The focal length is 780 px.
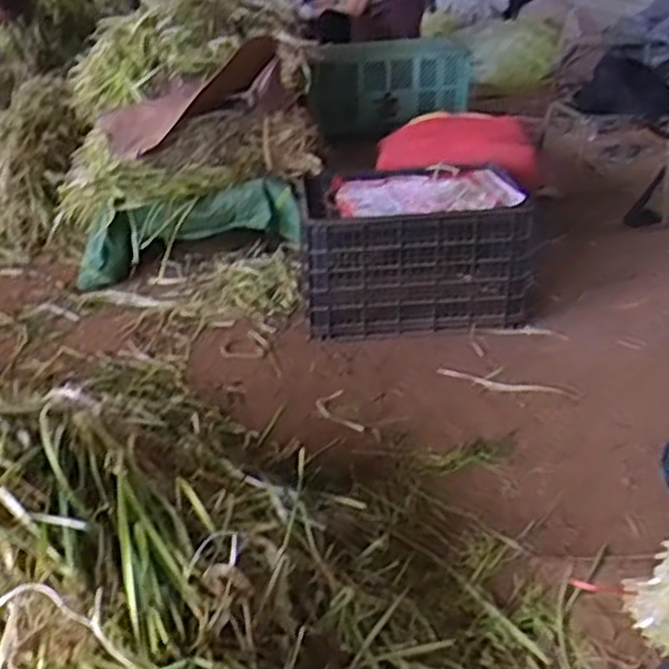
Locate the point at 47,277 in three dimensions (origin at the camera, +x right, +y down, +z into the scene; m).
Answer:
(-0.746, -0.148, 1.976)

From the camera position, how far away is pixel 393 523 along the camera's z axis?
46.08 inches

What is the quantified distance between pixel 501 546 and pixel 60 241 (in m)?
1.532

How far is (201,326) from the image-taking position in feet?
5.688

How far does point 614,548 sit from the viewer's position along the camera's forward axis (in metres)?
1.137

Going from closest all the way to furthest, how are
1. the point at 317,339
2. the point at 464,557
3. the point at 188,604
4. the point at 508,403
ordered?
the point at 188,604
the point at 464,557
the point at 508,403
the point at 317,339

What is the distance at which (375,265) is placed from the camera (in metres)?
1.659

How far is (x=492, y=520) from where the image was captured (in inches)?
47.27

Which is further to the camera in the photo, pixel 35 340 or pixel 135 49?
pixel 135 49

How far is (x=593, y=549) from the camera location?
1.139 meters

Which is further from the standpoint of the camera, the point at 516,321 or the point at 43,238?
the point at 43,238

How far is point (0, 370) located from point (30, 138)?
0.825m

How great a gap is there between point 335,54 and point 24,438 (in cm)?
217.2

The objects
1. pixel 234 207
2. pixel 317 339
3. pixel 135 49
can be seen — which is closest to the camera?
pixel 317 339

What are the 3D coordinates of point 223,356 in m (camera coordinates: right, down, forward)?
(-0.234, 0.047, 1.615)

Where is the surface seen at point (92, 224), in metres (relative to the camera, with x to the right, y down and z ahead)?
(-0.599, -0.273, 1.900)

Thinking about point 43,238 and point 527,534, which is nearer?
point 527,534

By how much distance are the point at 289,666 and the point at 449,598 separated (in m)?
0.305

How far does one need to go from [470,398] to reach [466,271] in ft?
1.033

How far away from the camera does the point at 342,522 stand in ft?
3.599

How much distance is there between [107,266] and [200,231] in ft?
0.864

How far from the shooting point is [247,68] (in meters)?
1.952

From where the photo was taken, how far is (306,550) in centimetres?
95.4
